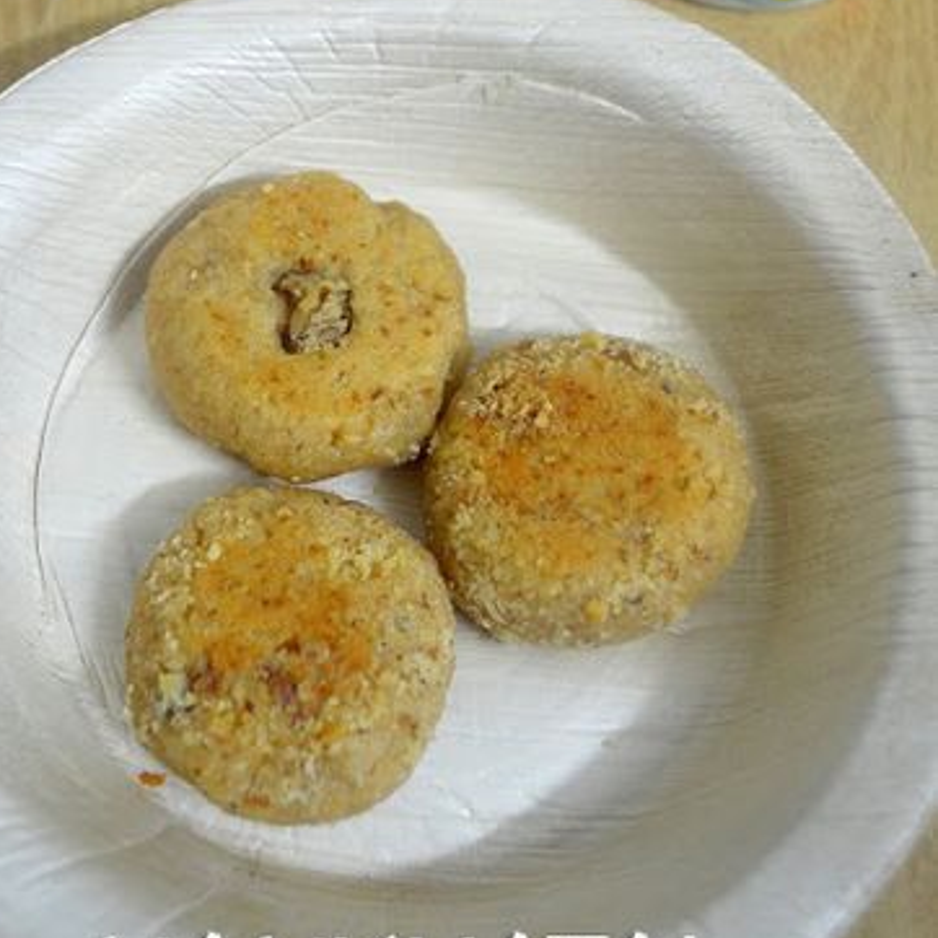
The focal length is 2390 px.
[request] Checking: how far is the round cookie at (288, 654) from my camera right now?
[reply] Around 36.2cm.
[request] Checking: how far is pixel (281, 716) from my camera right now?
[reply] Around 35.8cm.
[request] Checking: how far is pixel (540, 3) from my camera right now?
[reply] Around 40.9cm.
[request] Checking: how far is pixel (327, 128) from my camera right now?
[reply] Around 41.8cm.
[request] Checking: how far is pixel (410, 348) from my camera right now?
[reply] Around 38.8cm.
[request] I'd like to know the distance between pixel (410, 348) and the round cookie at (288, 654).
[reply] roughly 5.6cm
